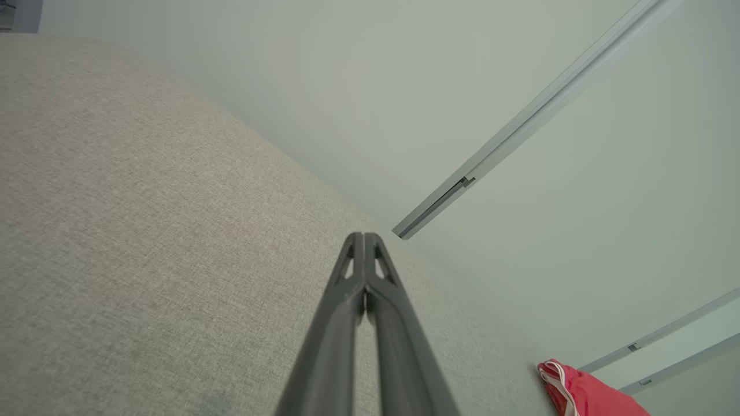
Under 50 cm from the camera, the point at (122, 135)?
yep
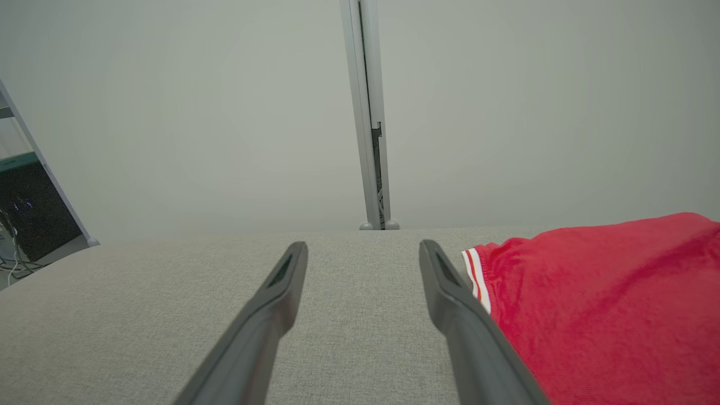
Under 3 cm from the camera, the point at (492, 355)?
nope
